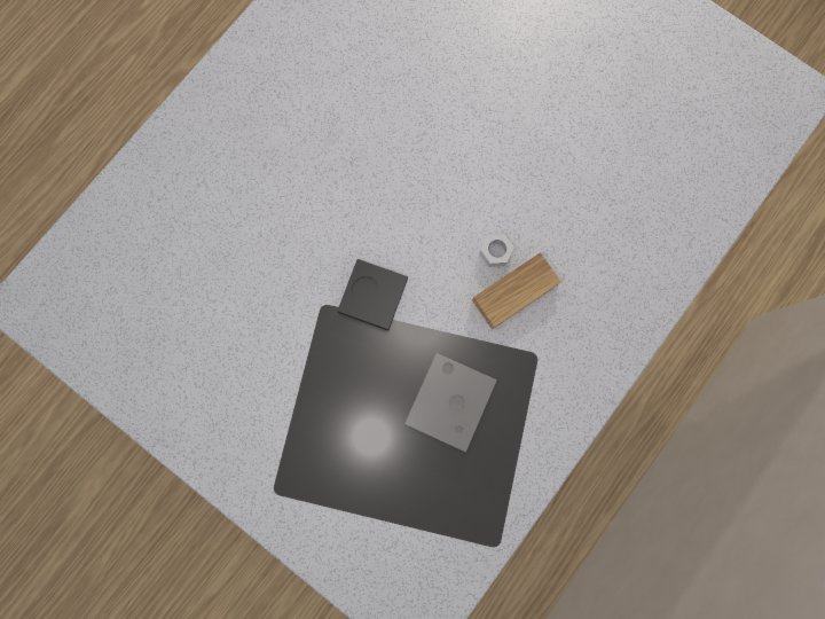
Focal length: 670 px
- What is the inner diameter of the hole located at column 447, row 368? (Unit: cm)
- approx. 1.5 centimetres
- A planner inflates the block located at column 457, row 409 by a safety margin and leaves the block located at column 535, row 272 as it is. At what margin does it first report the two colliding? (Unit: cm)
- approx. 6.0 centimetres
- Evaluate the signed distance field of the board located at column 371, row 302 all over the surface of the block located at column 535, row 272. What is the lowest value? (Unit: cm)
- approx. 8.9 centimetres
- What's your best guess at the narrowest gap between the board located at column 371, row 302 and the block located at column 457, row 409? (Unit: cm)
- approx. 6.9 centimetres
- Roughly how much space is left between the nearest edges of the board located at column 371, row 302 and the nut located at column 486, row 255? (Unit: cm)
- approx. 10.2 centimetres
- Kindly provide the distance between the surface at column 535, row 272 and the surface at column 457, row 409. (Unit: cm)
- approx. 20.5 centimetres
